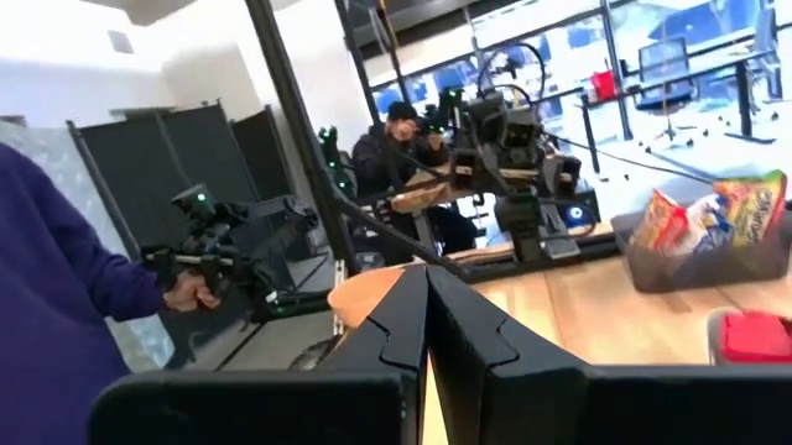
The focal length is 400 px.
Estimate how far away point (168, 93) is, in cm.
402.2
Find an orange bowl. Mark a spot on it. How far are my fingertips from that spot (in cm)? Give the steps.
Where the fingertips would meet: at (433, 288), depth ≈ 10.9 cm
Orange bowl: at (355, 297), depth ≈ 75.4 cm
Forward = object depth - fingertip depth = 75.4 - 10.9 = 64.5 cm
Right of the fingertips ≈ -8.2 cm
Down from the fingertips ≈ 12.6 cm
Total distance = sqrt(forward^2 + right^2 + down^2) = sqrt(64.5^2 + (-8.2)^2 + 12.6^2) = 66.2 cm
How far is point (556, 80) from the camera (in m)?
4.406
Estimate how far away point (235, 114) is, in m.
3.920
